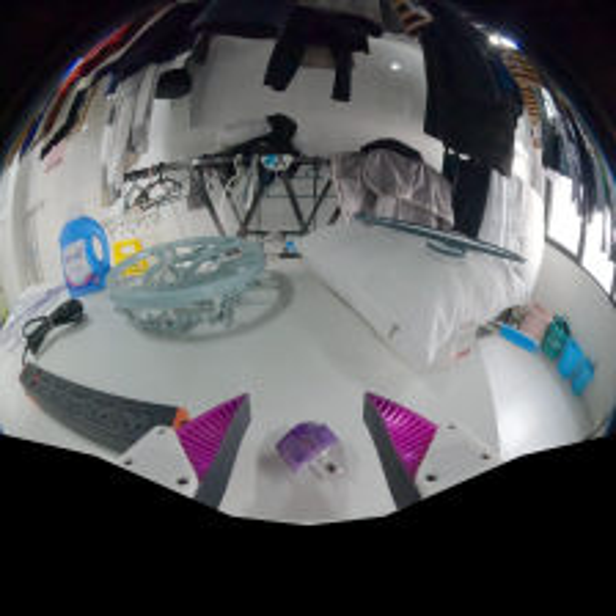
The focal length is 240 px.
What's the camera's distance to the spot at (232, 493)? Maybe 142 mm.
In terms of depth, which comes first from the camera: the spot at (375, 224) or the spot at (320, 193)? Going with the spot at (375, 224).
dist the spot at (320, 193) to the spot at (232, 493)? Best guess: 1497 mm.
Could you figure out which of the spot at (435, 133) and the spot at (342, 402) is farther away? The spot at (435, 133), by depth.
